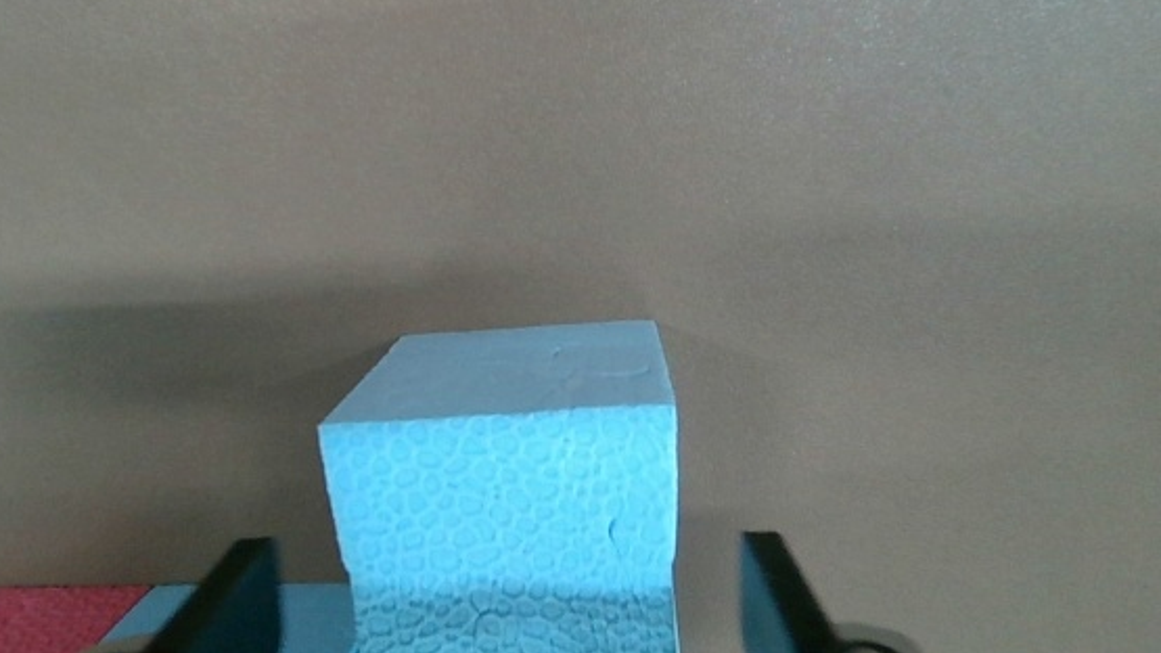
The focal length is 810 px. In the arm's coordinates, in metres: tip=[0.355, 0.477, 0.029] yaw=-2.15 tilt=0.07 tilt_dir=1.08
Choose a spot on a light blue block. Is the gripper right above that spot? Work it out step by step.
Light blue block: pixel (505, 494)
Spot straight below the gripper: (510, 551)
Error right in the picture ~ 0.003 m
Error up in the picture ~ 0.026 m
Picture right, in the arm's axes = (cos(yaw), sin(yaw)) = (cos(-2.15), sin(-2.15)) = (-0.547, -0.837)
Picture up, in the arm's axes = (-sin(yaw), cos(yaw)) = (0.837, -0.547)
Move = error right * picture right + error up * picture up = 0.003 * (-0.547, -0.837) + 0.026 * (0.837, -0.547) = (0.020, -0.017) m
Target = tip + move = (0.355, 0.477) + (0.020, -0.017) = (0.375, 0.460) m
Length of the move = sqrt(0.020**2 + (-0.017)**2) = 0.026 m
Lined up (within 0.02 m)? 0.026 >= 0.02, so no
